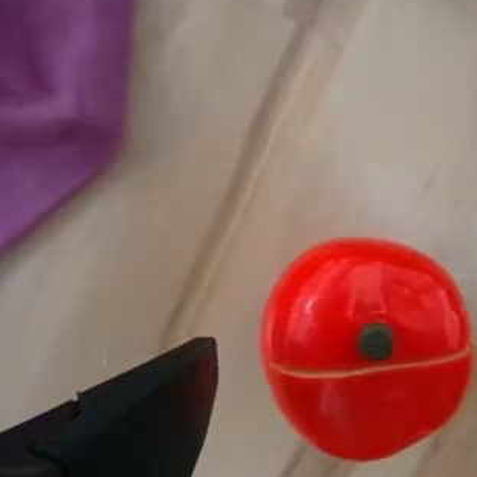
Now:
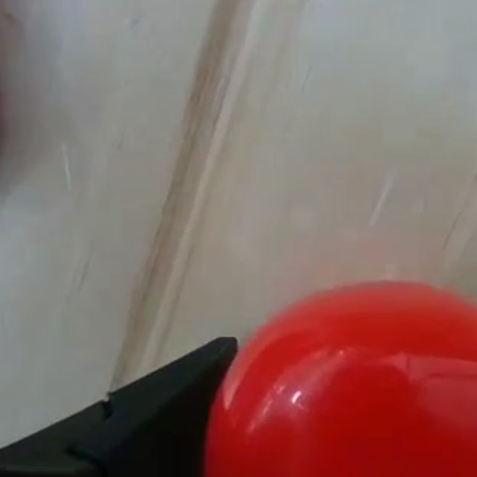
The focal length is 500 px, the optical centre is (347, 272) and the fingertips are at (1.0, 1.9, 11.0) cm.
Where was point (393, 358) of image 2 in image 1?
[374, 262]
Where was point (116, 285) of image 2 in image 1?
[181, 251]
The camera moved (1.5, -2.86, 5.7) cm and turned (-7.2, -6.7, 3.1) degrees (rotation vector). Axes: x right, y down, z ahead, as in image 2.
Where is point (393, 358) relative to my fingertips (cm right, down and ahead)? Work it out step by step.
Match in image 1: (374, 262)
Lens distortion: small
With the camera's turn undone = (374, 262) rotated by (7.2, 6.7, -3.1) degrees = (432, 195)
Disparity in y = 195 - 358 = -163 px
Pixels from centre = 195 - 272 = -77 px
Depth = (focal length * move down - pixels from centre * move ahead) / disparity = (500 * (-2.86) - (-77) * 5.7) / (-163) = (-1430 - (-438.9)) / (-163) = -991.1 / (-163) = 6.1 cm
Right of the camera = (x - centre x) * depth / focal length = (393 - 347) * 6.1 / 500 = 0.6 cm
Down from the camera = (y - centre y) * depth / focal length = (358 - 272) * 6.1 / 500 = 1.0 cm
Offset = (right, down, depth) - fingertips = (0.6, 1.0, 6.1) - (1.0, 1.9, 11.0) = (-0.4, -0.9, -4.9) cm
Between the fingers? no
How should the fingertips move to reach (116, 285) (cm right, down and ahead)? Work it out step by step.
Match in image 1: (181, 251)
Lens distortion: small
With the camera's turn undone = (181, 251) rotated by (7.2, 6.7, -3.1) degrees = (240, 196)
Disparity in x = 240 - 116 = 124 px
Pixels from centre = 240 - 347 = -107 px
Depth = (focal length * move right - pixels from centre * move ahead) / disparity = (500 * 1.5 - (-107) * 5.7) / 124 = (750 - (-609.9)) / 124 = 1359.9 / 124 = 11.0 cm
Right of the camera = (x - centre x) * depth / focal length = (116 - 347) * 11.0 / 500 = -5.1 cm
Down from the camera = (y - centre y) * depth / focal length = (285 - 272) * 11.0 / 500 = 0.3 cm
Offset = (right, down, depth) - fingertips = (-5.1, 0.3, 11.0) - (1.0, 1.9, 11.0) = (-6.1, -1.6, 0.0) cm
Between the fingers? no
